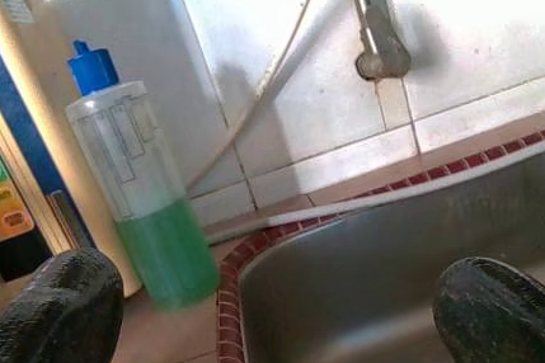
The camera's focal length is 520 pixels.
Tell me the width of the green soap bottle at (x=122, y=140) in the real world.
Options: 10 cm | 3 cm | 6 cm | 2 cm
6 cm
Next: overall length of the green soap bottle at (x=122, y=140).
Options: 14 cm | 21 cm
21 cm
